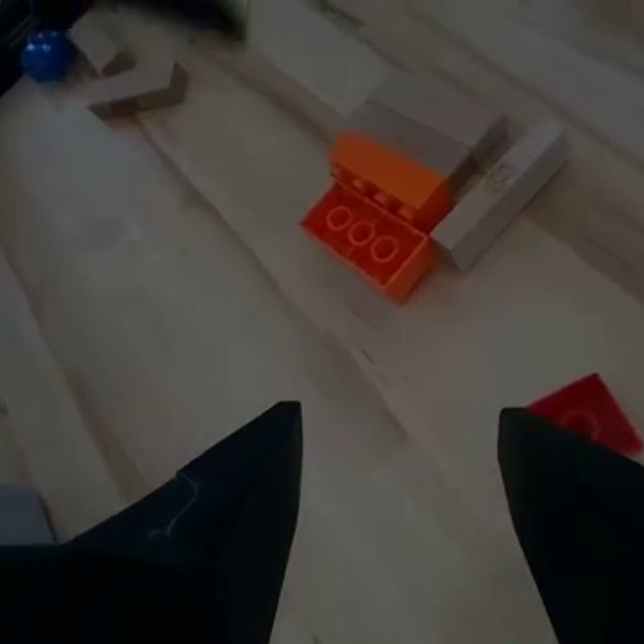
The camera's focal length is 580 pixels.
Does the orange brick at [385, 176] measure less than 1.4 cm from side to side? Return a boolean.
false
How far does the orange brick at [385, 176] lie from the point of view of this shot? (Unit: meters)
0.277 m
